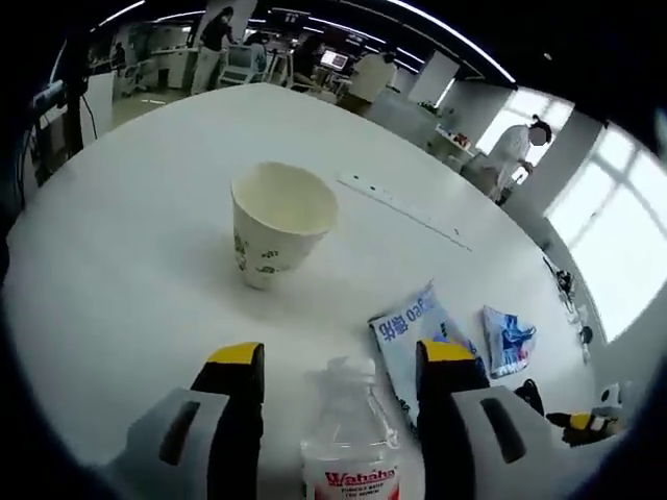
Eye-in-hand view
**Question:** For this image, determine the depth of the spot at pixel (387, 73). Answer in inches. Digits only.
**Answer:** 72.6

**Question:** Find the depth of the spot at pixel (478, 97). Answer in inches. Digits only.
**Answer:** 139.0

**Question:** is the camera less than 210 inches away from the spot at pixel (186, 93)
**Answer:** yes

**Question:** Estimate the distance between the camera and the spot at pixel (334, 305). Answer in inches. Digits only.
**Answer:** 7.5

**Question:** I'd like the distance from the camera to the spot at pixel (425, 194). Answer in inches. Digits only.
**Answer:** 18.4

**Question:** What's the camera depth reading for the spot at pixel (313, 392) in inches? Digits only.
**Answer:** 5.3

